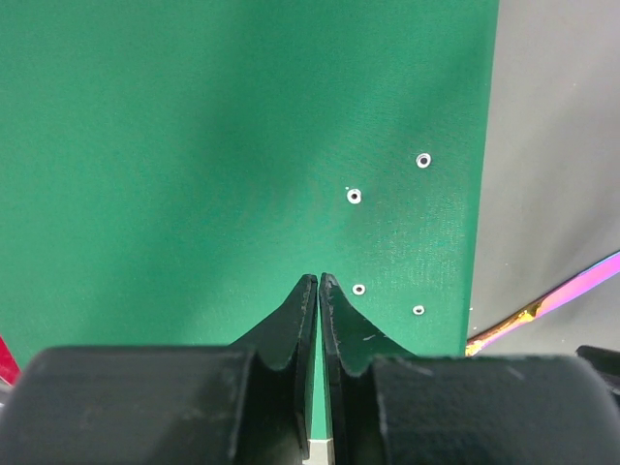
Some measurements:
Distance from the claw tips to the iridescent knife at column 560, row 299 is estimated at 26 centimetres.
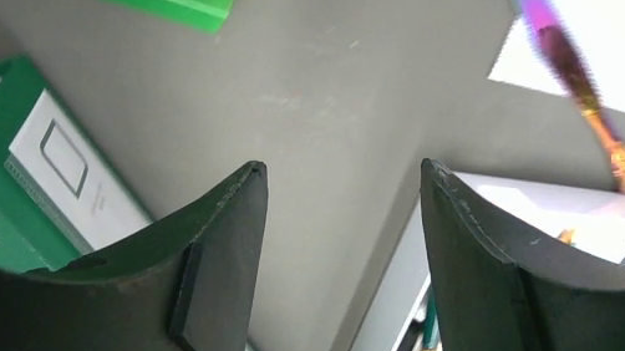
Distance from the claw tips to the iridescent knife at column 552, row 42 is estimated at 18 centimetres.
